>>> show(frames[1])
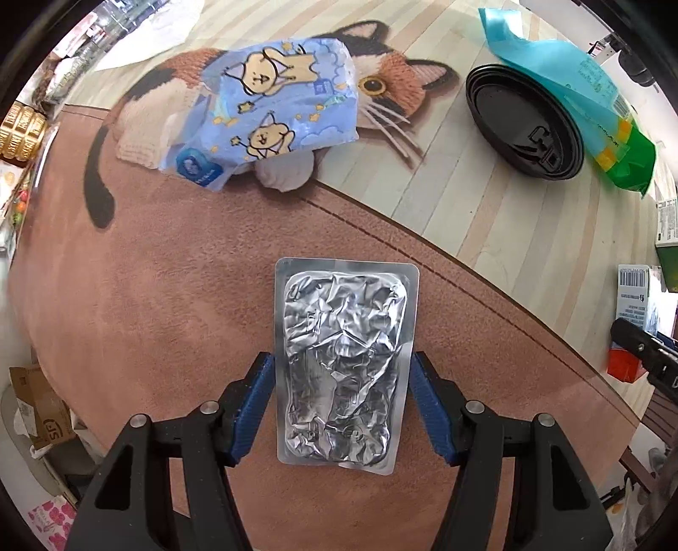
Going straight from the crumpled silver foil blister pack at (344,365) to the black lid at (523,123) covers 19.5 centimeters.
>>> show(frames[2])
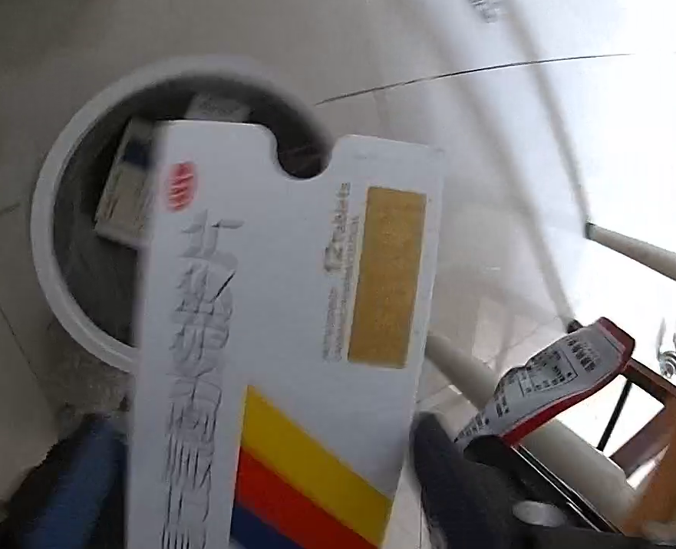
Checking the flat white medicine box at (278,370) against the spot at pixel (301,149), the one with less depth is the flat white medicine box at (278,370).
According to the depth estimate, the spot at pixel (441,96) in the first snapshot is 12.8 centimeters from the camera.
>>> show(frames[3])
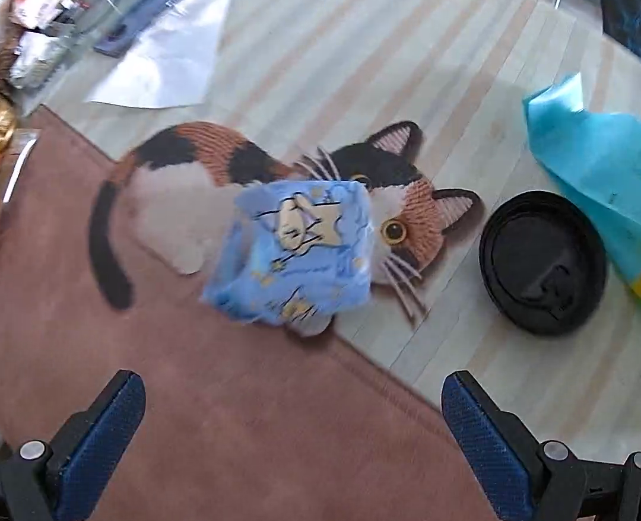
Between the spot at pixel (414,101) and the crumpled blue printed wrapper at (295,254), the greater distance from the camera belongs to the spot at pixel (414,101).
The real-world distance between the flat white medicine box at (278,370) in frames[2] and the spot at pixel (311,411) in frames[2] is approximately 1.4 centimeters.
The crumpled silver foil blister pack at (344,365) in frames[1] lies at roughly 11.6 centimeters from the camera.
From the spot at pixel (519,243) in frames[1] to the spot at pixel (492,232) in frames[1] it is 2.1 centimeters.
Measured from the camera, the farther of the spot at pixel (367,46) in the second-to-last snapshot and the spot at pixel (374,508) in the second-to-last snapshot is the spot at pixel (367,46) in the second-to-last snapshot.
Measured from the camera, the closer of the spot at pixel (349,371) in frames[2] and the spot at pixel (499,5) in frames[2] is the spot at pixel (349,371) in frames[2].
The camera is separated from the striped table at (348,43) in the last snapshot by 26.8 centimeters.
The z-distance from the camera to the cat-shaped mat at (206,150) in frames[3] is 25.9 centimeters.
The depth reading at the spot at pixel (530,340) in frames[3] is 19.2 centimeters.
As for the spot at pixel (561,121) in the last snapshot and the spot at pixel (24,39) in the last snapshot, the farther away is the spot at pixel (24,39) in the last snapshot.
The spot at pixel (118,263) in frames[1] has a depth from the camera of 13.4 centimeters.
